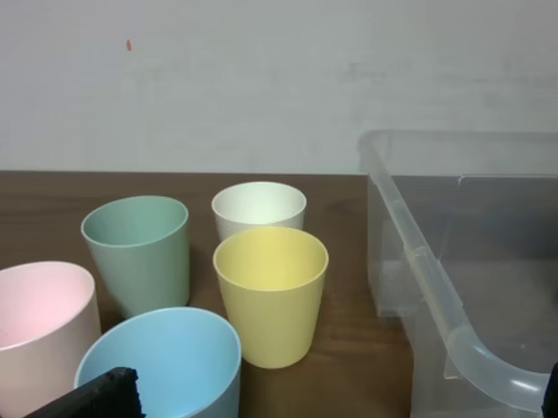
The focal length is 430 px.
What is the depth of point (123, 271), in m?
0.30
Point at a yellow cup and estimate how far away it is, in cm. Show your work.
Location: (271, 260)
Opposite edges: (263, 228), (297, 360)
Apparent size = sqrt((297 - 263)^2 + (360 - 228)^2) = 136 px
Real size ≈ 10.0 cm
Depth = focal length * real size / apparent size = 430 * 10.0 / 136 = 31.6 cm
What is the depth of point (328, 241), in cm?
45.9
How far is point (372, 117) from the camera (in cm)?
56.5
